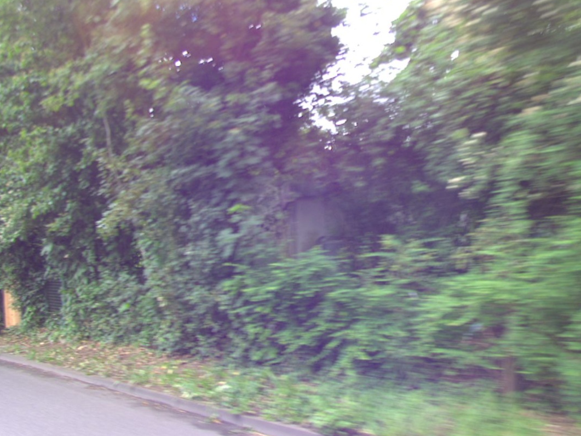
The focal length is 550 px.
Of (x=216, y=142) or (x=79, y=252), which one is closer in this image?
(x=216, y=142)

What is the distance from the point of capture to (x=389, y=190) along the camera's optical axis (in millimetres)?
6896

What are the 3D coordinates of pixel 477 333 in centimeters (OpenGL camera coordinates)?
(172, -103, -489)

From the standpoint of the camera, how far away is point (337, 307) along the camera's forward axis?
204 inches

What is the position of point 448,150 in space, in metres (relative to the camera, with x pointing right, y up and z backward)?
(1.75, 0.73, -6.06)

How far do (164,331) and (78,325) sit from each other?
9.06 feet

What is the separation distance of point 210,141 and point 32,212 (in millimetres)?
3116

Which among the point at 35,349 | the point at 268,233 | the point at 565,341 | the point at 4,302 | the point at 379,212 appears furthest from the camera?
the point at 4,302

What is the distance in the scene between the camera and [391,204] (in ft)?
23.6

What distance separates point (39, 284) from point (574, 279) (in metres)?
9.63

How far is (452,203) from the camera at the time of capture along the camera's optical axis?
640 centimetres

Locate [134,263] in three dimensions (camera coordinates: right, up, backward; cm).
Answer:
(-253, -72, -897)

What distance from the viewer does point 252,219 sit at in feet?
17.9

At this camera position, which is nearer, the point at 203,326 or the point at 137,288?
the point at 203,326

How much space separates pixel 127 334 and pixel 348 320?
171 inches

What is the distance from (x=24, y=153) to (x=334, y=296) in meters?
6.01

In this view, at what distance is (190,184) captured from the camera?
6.91m

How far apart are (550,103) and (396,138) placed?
276 centimetres

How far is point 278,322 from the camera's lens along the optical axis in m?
5.86

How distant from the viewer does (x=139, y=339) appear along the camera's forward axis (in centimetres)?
789

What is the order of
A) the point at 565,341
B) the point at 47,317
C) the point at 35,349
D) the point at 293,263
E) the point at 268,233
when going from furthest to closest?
the point at 47,317 → the point at 35,349 → the point at 268,233 → the point at 293,263 → the point at 565,341

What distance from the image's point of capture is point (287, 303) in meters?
5.61

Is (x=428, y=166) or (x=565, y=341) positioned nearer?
(x=565, y=341)
